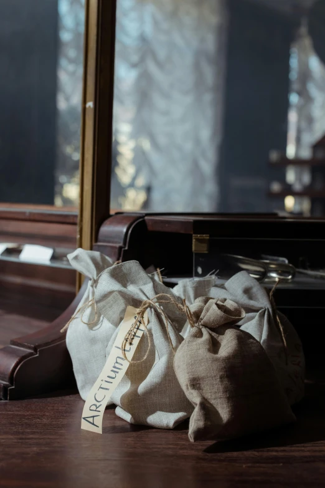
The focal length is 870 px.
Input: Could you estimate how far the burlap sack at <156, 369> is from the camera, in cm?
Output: 83.0 centimetres
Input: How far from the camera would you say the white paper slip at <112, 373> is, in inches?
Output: 32.4 inches
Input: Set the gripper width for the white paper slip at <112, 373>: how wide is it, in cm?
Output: 1.9 centimetres
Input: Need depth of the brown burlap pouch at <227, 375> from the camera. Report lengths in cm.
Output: 78.0 centimetres
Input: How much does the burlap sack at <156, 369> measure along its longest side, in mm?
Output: 163 millimetres
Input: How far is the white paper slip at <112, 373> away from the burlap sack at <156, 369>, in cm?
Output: 4.2 centimetres
